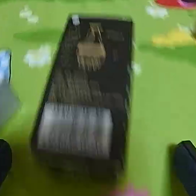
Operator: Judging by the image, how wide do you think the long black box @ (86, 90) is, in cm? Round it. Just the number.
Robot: 4
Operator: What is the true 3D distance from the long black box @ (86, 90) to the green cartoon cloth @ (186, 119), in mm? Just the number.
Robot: 72
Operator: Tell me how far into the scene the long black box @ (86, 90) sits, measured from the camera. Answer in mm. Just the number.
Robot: 95
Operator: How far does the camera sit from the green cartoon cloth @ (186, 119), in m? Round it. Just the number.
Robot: 0.13
